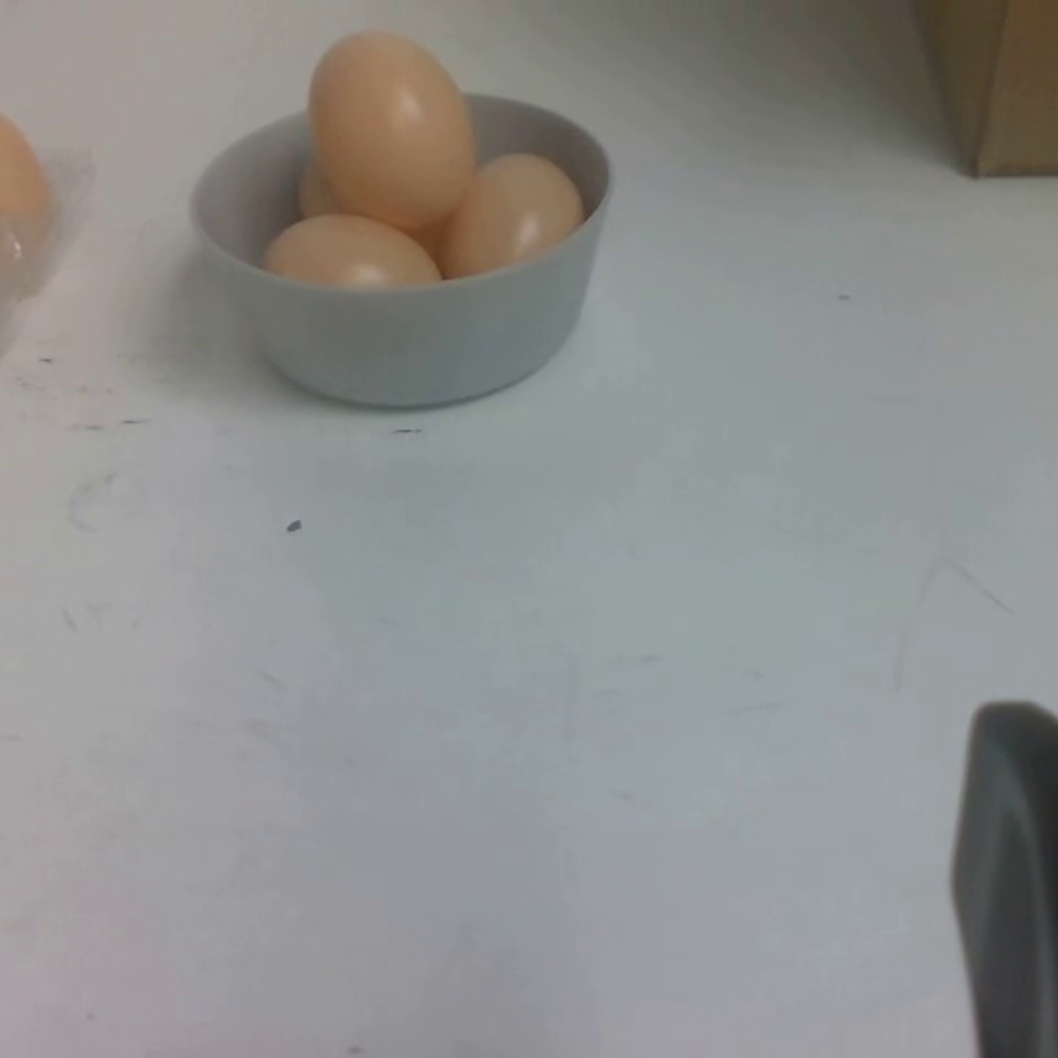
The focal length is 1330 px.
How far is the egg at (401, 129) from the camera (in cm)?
37.3
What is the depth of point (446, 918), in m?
0.25
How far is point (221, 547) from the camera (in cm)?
33.6
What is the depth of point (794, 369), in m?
0.38
